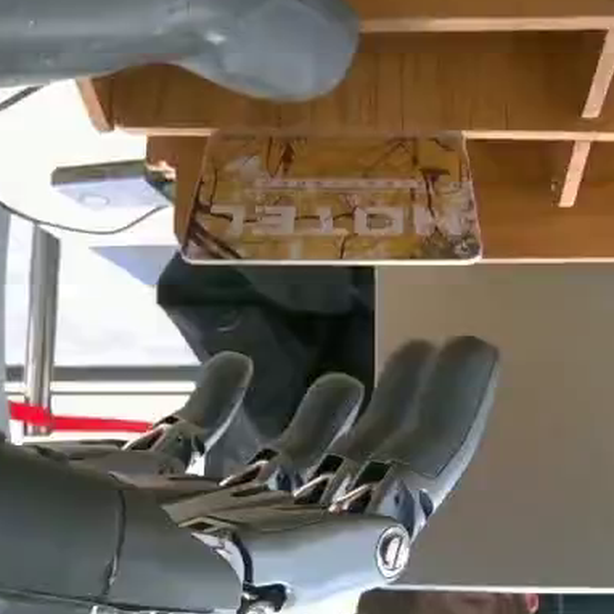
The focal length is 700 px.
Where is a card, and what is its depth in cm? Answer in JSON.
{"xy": [331, 200], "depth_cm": 13.6}
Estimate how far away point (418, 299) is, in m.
0.345
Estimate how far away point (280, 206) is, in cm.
13.4
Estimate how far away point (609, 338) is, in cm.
32.9
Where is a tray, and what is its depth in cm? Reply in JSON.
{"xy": [452, 85], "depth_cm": 15.1}
